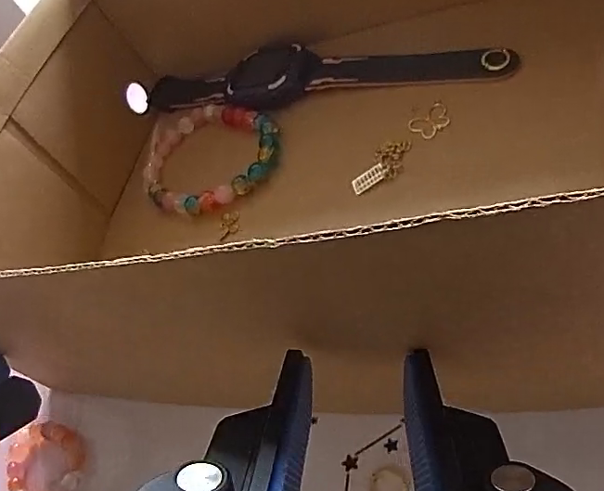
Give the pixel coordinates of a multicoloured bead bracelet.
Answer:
[213, 161]

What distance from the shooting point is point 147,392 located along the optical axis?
209mm

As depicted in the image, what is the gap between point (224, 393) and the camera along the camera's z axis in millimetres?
182

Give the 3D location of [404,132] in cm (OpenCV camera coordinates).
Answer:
(4.3, -4.8, 23.8)

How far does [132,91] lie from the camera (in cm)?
32.4

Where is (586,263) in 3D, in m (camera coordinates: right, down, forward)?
(0.041, 0.003, 0.075)

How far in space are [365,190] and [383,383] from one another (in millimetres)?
106

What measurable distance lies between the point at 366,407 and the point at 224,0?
0.216 metres

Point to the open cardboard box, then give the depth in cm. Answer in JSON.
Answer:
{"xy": [529, 309], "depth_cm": 9.2}

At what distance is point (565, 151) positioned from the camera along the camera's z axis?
0.633 ft

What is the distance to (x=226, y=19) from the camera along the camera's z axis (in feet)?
0.951

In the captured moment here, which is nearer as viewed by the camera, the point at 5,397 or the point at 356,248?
the point at 356,248

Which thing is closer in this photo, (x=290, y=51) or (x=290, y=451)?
(x=290, y=451)

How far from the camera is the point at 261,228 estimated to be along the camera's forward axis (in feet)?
0.815

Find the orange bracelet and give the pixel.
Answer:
[46, 462]

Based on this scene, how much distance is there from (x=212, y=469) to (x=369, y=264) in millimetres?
39

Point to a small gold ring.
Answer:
(387,481)

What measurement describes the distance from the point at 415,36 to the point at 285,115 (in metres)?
0.076

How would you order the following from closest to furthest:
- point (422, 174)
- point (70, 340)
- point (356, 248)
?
point (356, 248)
point (70, 340)
point (422, 174)

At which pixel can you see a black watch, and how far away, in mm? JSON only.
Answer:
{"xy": [334, 72], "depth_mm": 270}

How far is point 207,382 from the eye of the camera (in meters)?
0.174

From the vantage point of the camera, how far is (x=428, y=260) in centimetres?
8.2
